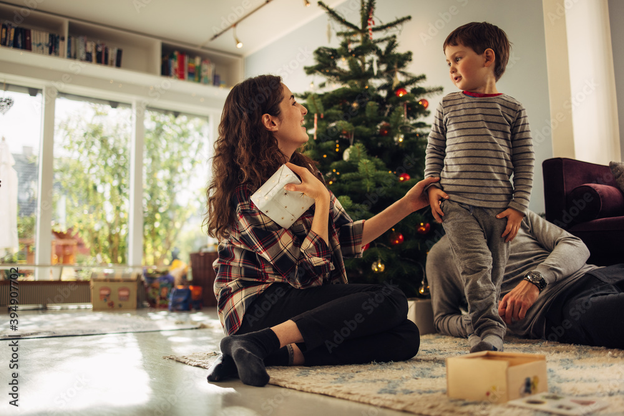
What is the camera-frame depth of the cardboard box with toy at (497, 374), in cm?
86.5
